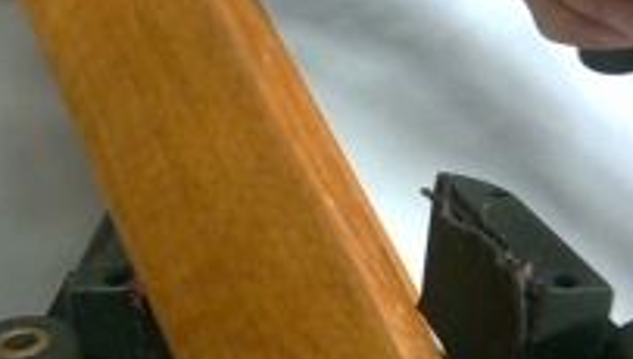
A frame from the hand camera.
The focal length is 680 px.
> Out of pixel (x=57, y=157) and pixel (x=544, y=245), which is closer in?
pixel (x=544, y=245)
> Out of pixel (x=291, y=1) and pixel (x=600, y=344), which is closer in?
pixel (x=600, y=344)
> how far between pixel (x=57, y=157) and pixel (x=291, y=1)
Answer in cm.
around 11.3 centimetres
